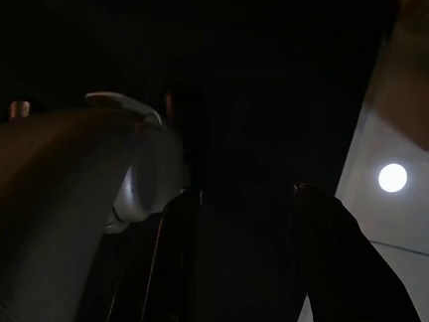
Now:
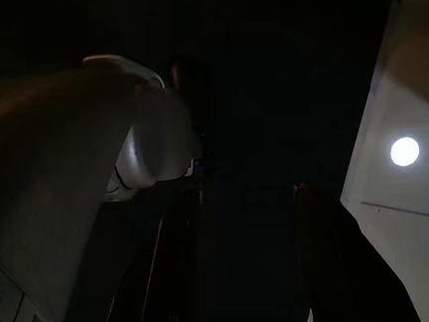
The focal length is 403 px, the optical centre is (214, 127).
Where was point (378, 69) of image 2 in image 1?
[365, 107]
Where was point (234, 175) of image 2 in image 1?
[222, 203]
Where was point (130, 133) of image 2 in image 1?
[126, 177]
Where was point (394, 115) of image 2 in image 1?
[380, 152]
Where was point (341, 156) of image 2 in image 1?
[327, 189]
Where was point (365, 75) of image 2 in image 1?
[353, 111]
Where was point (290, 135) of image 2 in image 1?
[278, 167]
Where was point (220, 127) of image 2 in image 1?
[211, 156]
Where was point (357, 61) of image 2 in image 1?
[345, 98]
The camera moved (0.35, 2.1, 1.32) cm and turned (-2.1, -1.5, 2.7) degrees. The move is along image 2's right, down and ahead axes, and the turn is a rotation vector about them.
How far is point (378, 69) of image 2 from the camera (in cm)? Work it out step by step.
In image 1: (365, 107)
Lens distortion: small
Corrected for the turn = (365, 107) rotated by (2.1, 1.5, -2.7) degrees = (376, 84)
Parallax in y = 84 − 69 = 15 px
Pixels from centre = 84 − 127 = -43 px
Depth = (focal length × move down − pixels from centre × move ahead) / parallax = (403 × 2.1 − (-43) × 1.32) / 15 = (846.3 − (-56.76)) / 15 = 903.06 / 15 = 60.2 cm
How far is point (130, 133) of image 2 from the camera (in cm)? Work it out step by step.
In image 1: (126, 177)
Lens distortion: small
Corrected for the turn = (126, 177) rotated by (2.1, 1.5, -2.7) degrees = (139, 166)
Parallax in y = 166 − 133 = 33 px
Pixels from centre = 166 − 127 = 39 px
Depth = (focal length × move down − pixels from centre × move ahead) / parallax = (403 × 2.1 − 39 × 1.32) / 33 = (846.3 − 51.48) / 33 = 794.82 / 33 = 24.1 cm
